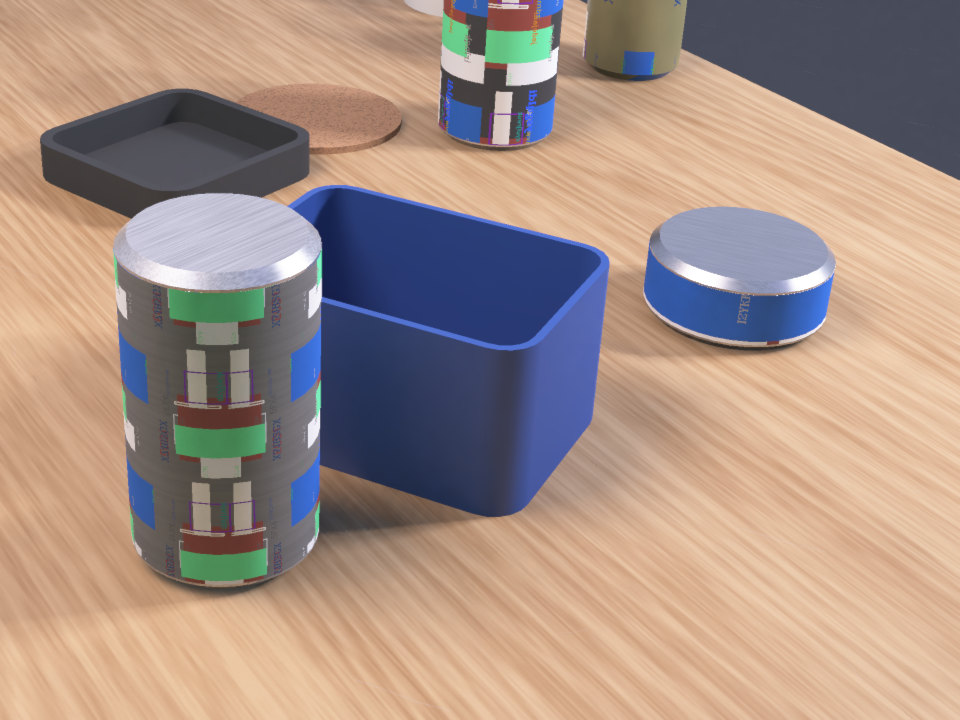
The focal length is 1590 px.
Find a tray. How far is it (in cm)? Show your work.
Pixel: (173, 151)
Edge pixels: (43, 171), (304, 129)
Size in the image = √((304 − 43)² + (171 − 129)²) = 264 px
Physical size ≈ 13.7 cm
Distance from the camera = focal length × physical size ÷ size in the image = 1590 × 13.7 ÷ 264 = 82.5 cm
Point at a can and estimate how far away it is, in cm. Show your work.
Pixel: (221, 386)
Edge pixels: (217, 193), (217, 588)
Size in the image = 588 − 193 = 395 px
Physical size ≈ 13.3 cm
Distance from the camera = focal length × physical size ÷ size in the image = 1590 × 13.3 ÷ 395 = 53.5 cm
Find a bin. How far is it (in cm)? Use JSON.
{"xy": [441, 383], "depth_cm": 57.1}
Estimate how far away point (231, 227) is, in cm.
51.2
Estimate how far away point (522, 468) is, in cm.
58.5
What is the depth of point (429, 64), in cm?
100.8
